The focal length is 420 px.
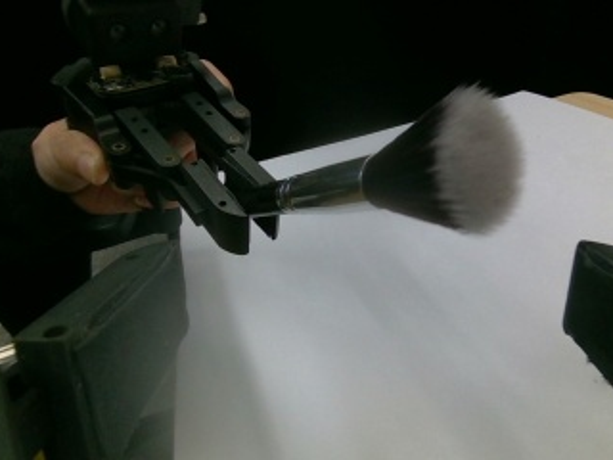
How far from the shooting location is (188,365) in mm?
283

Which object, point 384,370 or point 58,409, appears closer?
point 58,409

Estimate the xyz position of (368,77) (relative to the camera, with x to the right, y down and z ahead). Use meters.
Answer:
(0.132, -0.319, 0.862)

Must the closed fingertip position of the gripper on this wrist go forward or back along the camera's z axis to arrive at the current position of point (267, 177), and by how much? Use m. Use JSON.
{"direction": "forward", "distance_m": 0.068}

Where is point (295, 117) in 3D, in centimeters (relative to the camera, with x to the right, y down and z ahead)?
(-2.1, -23.8, 88.7)

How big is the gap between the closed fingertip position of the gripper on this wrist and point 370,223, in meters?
0.269

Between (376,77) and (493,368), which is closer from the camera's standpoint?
(493,368)

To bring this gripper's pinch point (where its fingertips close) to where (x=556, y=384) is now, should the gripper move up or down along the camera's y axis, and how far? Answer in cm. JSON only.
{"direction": "down", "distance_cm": 7.6}

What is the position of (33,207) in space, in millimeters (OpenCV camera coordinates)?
(-180, -15, 287)

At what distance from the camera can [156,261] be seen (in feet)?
0.245

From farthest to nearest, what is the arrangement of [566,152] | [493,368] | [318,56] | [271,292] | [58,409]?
[318,56], [566,152], [271,292], [493,368], [58,409]

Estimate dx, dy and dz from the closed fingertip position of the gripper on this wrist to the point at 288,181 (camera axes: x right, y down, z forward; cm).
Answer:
(-2.3, -2.5, 3.0)

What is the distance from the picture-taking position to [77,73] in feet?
0.685

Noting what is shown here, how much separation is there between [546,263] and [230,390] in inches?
9.33

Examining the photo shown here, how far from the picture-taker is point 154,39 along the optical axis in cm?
21.2

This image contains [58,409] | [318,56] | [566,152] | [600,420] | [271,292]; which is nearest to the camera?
[58,409]

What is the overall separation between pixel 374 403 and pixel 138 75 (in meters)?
0.214

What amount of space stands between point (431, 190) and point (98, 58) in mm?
190

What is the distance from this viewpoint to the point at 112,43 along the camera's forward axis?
20.0 cm

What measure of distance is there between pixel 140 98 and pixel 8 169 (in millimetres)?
131

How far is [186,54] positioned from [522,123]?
419 millimetres

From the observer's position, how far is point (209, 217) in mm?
169

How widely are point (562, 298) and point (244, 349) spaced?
8.47 inches

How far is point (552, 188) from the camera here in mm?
366

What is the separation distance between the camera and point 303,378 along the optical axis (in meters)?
0.255

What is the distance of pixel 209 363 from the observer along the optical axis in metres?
0.280

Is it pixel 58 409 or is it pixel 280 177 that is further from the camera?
pixel 280 177
